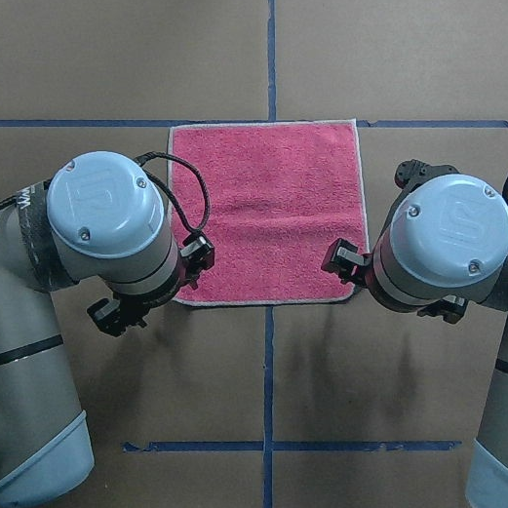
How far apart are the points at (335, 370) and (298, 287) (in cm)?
10.6
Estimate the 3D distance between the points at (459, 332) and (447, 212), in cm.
38.4
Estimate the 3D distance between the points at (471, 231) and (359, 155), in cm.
43.5
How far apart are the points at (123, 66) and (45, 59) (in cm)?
10.7
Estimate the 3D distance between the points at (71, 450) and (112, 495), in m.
0.278
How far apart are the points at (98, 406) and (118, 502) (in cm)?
10.4
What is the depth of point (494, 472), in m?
0.473
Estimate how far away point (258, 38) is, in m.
0.942
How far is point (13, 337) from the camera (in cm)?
48.8
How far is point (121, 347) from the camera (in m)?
0.794
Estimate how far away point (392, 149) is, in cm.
88.9
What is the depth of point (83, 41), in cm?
94.0
